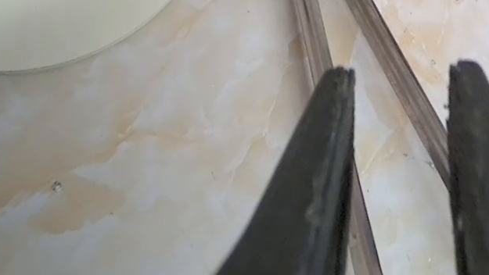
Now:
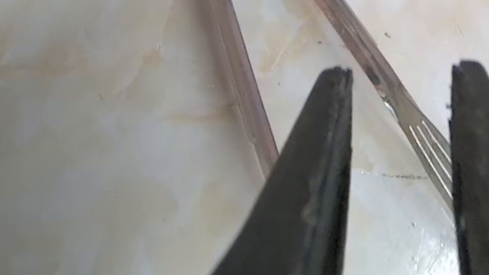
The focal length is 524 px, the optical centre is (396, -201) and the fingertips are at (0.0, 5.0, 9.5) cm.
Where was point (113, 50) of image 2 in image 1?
[226, 129]
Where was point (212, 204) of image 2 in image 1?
out of view
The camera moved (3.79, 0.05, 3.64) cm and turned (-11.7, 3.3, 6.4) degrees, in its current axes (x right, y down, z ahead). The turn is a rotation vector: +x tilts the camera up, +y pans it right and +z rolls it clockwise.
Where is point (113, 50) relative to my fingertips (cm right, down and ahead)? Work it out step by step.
Match in image 1: (226, 129)
Lens distortion: small
With the camera's turn undone = (226, 129) rotated by (11.7, -3.3, -6.4) degrees = (240, 16)
Disparity in x = 240 - 113 = 127 px
Pixels from centre = 240 - 396 = -156 px
Depth = (focal length * move right - pixels from centre * move ahead) / disparity = (524 * 3.79 - (-156) * 3.64) / 127 = (1985.96 - (-567.84)) / 127 = 2553.8 / 127 = 20.1 cm
Right of the camera ~ -10.9 cm
Down from the camera ~ 9.1 cm
From the fingertips = (right, down, depth) - fingertips = (-10.9, 9.1, 20.1) - (0.0, 5.0, 9.5) = (-10.9, 4.1, 10.6) cm
Between the fingers? no
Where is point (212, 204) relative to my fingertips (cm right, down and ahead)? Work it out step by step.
Match in image 1: out of view, so can't triangulate
Estimated depth ~ 19.2 cm
Right of the camera ~ -6.8 cm
Down from the camera ~ 14.0 cm
From the fingertips = (right, down, depth) - fingertips = (-6.8, 14.0, 19.2) - (0.0, 5.0, 9.5) = (-6.8, 9.0, 9.7) cm
Between the fingers? no
